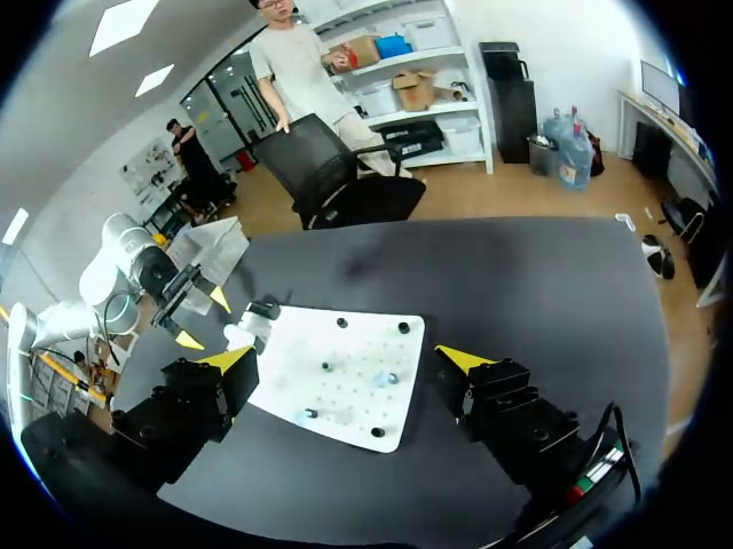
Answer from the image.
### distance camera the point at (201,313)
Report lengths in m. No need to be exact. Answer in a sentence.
The camera is separated from the point at (201,313) by 0.46 m.

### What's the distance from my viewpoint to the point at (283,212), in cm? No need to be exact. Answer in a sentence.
In this image, the depth of the point at (283,212) is roughly 237 cm.

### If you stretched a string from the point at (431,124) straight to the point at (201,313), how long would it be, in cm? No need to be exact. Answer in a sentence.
As the crow flies, the point at (431,124) to the point at (201,313) is 199 cm.

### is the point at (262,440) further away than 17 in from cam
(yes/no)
no

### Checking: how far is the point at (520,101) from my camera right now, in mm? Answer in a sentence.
The camera sees the point at (520,101) at a depth of 1086 mm.

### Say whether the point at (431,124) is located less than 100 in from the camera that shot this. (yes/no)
yes

